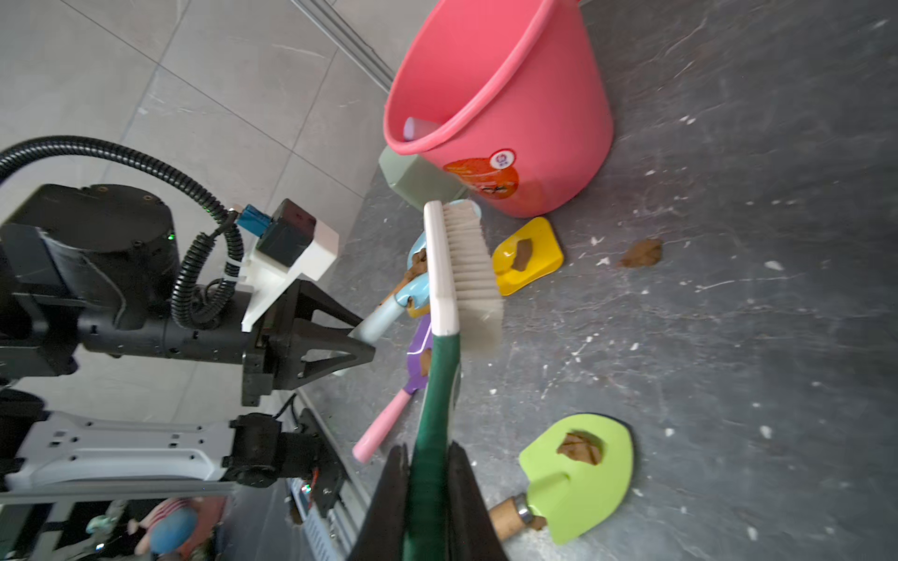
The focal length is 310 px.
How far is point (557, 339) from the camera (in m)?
0.314
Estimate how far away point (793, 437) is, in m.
0.191
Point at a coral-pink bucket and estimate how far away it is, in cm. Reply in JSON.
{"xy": [497, 75], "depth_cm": 22.2}
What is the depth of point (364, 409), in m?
0.498
